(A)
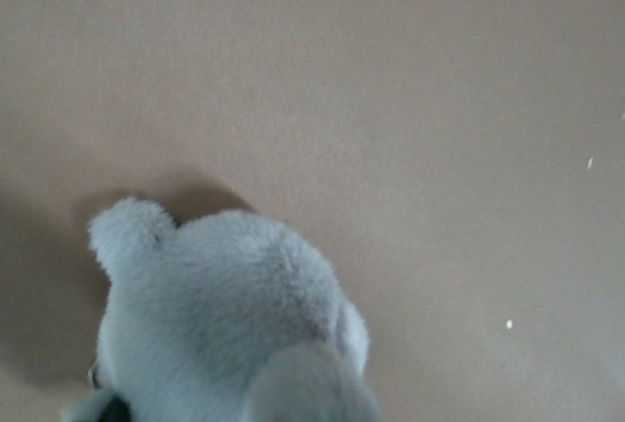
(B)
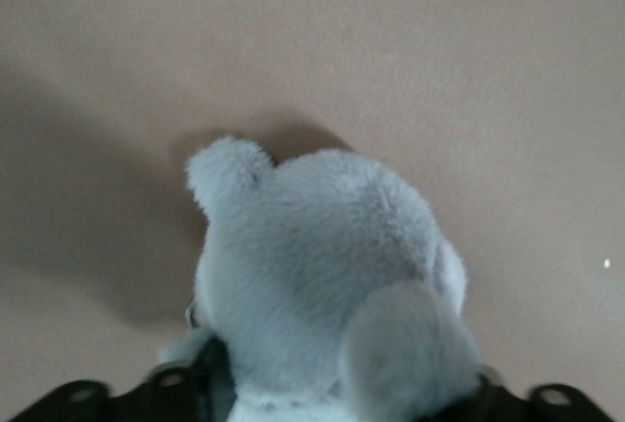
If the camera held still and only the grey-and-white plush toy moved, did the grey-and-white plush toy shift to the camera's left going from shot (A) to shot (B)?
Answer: no
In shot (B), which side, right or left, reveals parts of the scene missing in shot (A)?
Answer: left
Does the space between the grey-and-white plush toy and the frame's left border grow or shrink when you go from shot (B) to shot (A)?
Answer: shrink
